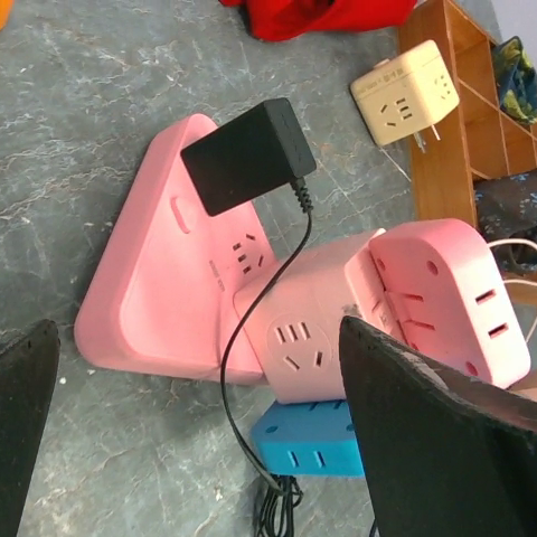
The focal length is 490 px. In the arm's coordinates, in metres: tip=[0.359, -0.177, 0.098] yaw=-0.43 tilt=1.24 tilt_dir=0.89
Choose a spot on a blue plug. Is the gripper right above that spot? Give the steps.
Blue plug: at (302, 433)
Spot straight below the gripper: (135, 344)
Error right in the image ≈ 0.074 m
Error up in the image ≈ -0.034 m
Image right, in the arm's axes = (cos(yaw), sin(yaw)) = (cos(-0.43), sin(-0.43)) = (0.909, -0.417)
Image up, in the arm's axes = (-sin(yaw), cos(yaw)) = (0.417, 0.909)
Move = error right · image right + error up · image up = 0.074 · (0.909, -0.417) + (-0.034) · (0.417, 0.909) = (0.053, -0.062) m
New position = tip + move = (0.359, -0.177) + (0.053, -0.062) = (0.412, -0.239) m
Distance to move = √(0.053² + (-0.062)²) = 0.082 m
Lined up (within 0.02 m)? 0.082 ≥ 0.02, so no
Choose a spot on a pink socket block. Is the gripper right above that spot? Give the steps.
Pink socket block: at (158, 318)
Spot straight below the gripper: (135, 344)
Error right in the image ≈ 0.010 m
Error up in the image ≈ 0.011 m
Image right, in the arm's axes = (cos(yaw), sin(yaw)) = (cos(-0.43), sin(-0.43)) = (0.909, -0.417)
Image up, in the arm's axes = (-sin(yaw), cos(yaw)) = (0.417, 0.909)
Move = error right · image right + error up · image up = 0.010 · (0.909, -0.417) + 0.011 · (0.417, 0.909) = (0.014, 0.006) m
New position = tip + move = (0.359, -0.177) + (0.014, 0.006) = (0.373, -0.171) m
Distance to move = √(0.014² + 0.006²) = 0.015 m
Lined up (within 0.02 m)? 0.015 < 0.02, so yes
